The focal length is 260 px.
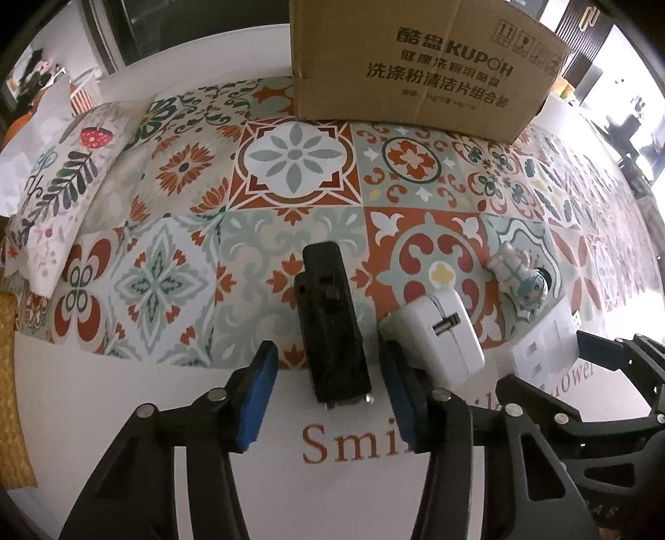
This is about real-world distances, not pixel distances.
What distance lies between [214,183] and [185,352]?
11.8 centimetres

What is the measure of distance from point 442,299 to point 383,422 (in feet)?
0.251

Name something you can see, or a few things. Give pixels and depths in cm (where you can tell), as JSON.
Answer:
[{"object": "tiled cloth", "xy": [174, 232], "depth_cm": 15.1}, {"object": "white charger", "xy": [437, 337], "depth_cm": 9.5}, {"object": "patterned cushion", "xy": [62, 195]}]

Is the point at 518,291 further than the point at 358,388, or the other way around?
the point at 518,291

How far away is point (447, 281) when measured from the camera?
0.494ft

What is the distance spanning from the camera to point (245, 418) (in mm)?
71

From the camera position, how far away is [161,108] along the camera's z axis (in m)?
0.198

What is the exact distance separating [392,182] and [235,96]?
19.0 centimetres

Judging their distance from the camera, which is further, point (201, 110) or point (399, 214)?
point (201, 110)

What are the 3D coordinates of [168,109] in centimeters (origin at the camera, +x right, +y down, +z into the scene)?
(-18.4, -19.7, 19.6)

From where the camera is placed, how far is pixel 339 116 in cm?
17.8

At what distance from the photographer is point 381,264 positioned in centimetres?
15.1

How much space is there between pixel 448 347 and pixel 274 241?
0.113 meters

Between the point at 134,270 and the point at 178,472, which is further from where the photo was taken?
the point at 134,270

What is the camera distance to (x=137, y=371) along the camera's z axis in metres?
0.122

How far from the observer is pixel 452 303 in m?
0.100

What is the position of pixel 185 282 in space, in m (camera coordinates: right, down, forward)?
(-0.089, 0.000, 0.141)

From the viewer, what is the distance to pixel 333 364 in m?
0.107
